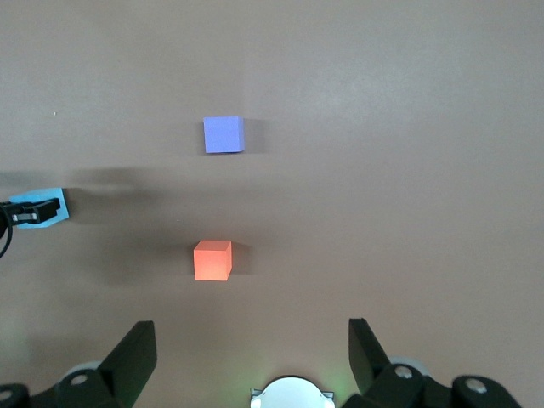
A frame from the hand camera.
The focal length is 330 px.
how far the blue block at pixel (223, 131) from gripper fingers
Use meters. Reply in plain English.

Looks like 0.443 meters.

